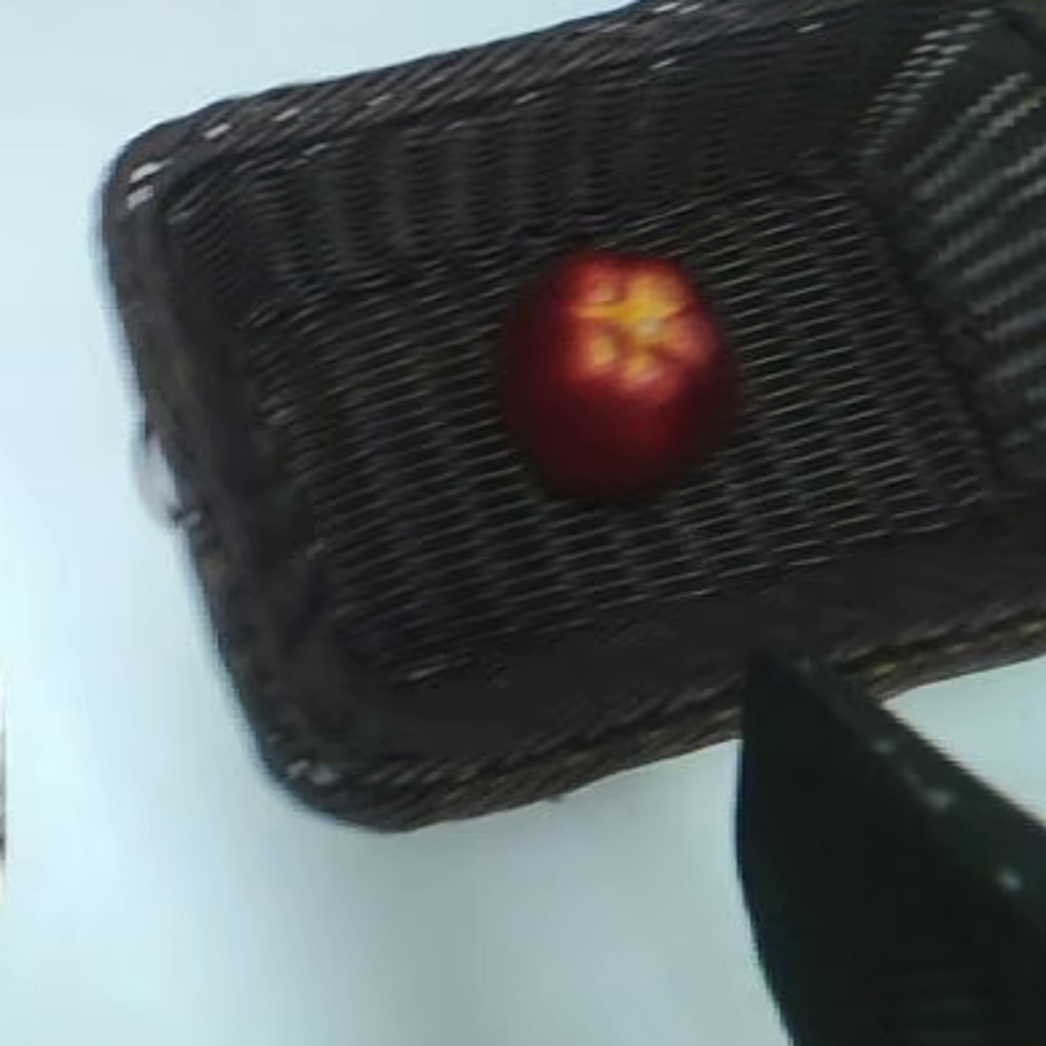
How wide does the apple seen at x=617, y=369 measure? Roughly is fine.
Around 7cm, I'd say.

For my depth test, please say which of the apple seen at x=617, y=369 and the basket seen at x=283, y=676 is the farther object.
Looks like the apple.

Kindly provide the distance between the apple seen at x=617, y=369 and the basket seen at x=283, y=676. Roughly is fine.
Looks like 15cm.

